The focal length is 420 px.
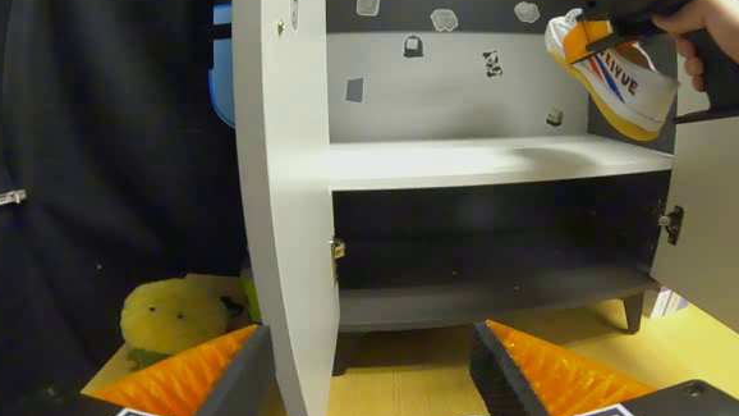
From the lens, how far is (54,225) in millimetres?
749

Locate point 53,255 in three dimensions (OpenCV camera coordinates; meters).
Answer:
(-0.752, 0.172, 0.765)

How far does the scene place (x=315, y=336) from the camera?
11.36 inches

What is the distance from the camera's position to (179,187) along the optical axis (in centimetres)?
78.0

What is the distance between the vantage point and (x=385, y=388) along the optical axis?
500 mm

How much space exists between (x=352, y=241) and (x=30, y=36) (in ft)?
2.870

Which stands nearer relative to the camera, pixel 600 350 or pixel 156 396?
pixel 156 396

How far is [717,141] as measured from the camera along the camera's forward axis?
0.335 meters

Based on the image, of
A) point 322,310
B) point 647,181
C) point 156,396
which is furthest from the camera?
point 647,181

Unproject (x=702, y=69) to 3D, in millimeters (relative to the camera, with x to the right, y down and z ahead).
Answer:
(275, -111, 233)

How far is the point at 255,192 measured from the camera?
0.179 m

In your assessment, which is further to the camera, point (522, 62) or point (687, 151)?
point (522, 62)

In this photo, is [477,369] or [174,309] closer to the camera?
[477,369]

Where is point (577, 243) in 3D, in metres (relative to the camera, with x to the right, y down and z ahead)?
(0.347, 0.081, 0.627)

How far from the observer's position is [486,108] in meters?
0.680

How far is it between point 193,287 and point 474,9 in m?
0.690

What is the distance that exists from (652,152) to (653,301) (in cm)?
29.4

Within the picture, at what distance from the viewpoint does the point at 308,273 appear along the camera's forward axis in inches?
10.78

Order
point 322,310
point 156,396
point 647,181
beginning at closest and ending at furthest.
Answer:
point 156,396 → point 322,310 → point 647,181

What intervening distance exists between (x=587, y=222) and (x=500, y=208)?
0.567 feet

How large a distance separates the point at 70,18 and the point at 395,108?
73.9cm

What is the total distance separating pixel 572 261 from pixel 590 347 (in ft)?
0.521

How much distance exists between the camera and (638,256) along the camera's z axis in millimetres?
522
